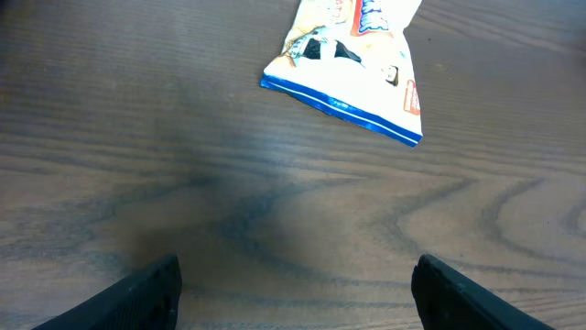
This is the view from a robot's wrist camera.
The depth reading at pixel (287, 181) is 209mm.
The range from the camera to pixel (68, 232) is 160mm.
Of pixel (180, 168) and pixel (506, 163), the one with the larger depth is pixel (506, 163).
